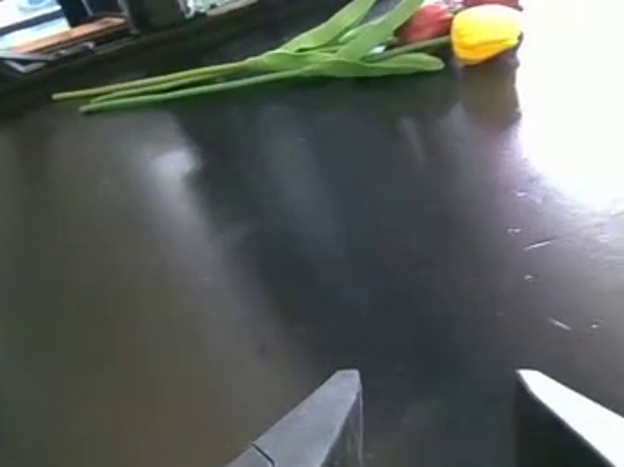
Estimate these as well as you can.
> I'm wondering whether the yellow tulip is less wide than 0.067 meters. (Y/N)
Y.
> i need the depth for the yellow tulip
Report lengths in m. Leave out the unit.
0.401
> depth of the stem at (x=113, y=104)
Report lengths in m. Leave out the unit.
0.449
